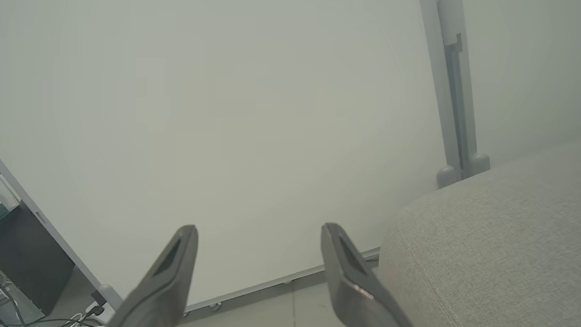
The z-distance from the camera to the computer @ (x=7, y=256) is 45.5 inches.
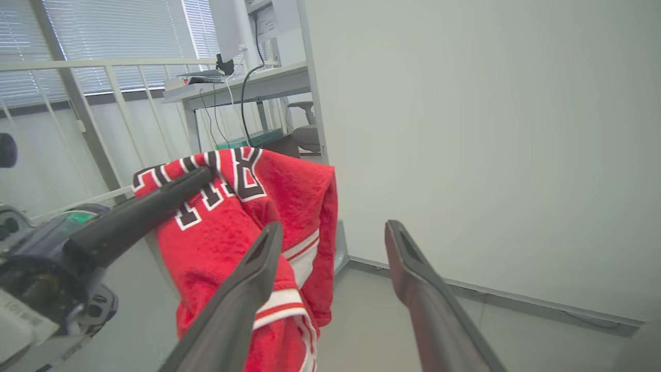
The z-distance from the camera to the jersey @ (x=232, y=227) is 6.2 inches.
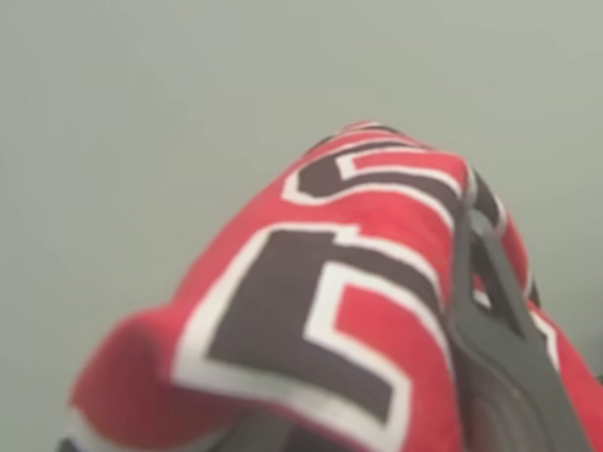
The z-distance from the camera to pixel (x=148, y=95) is 25.7 inches.
